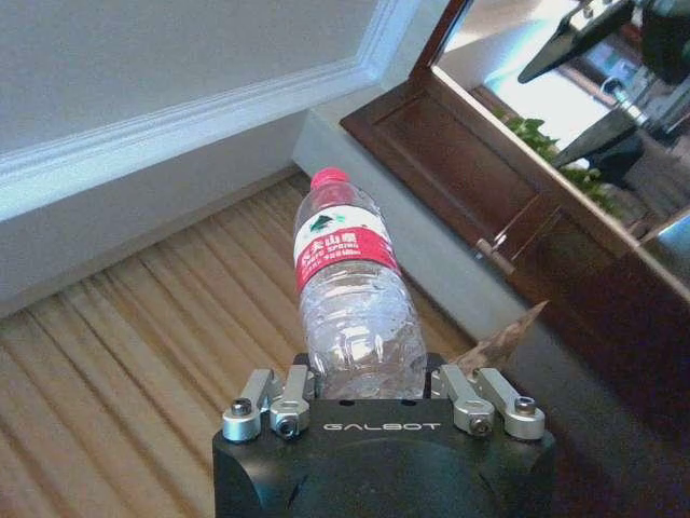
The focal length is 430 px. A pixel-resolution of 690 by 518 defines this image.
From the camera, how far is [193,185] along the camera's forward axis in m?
2.309

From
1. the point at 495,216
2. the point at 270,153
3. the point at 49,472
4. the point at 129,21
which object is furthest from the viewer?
the point at 270,153

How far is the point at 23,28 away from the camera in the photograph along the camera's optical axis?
134.2 cm

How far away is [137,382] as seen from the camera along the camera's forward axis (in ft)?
7.002

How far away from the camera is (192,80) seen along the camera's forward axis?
6.697ft

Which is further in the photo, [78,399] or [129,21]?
[78,399]

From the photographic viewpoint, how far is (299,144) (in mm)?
2759

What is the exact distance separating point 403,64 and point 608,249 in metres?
1.749

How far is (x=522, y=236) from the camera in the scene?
230.5 centimetres

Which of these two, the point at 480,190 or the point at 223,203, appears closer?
the point at 480,190

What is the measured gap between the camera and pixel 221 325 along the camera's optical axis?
2.505 metres

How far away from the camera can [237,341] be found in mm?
2487

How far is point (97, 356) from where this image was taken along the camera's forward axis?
2.142m

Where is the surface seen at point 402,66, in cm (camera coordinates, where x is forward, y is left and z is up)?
(287.7, -37.8, 134.4)

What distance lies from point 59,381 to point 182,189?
111.8 centimetres

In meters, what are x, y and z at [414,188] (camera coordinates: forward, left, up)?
(2.310, -0.366, 0.411)

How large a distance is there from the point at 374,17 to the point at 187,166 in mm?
1581

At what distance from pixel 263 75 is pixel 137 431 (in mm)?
1983

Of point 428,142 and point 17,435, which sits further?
point 428,142

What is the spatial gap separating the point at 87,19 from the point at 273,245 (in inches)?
66.52

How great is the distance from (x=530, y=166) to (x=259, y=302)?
1.848 m

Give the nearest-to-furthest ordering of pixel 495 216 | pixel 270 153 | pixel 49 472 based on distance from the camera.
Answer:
pixel 49 472
pixel 495 216
pixel 270 153

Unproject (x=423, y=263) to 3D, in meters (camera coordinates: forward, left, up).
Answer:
(2.569, -0.459, 0.001)
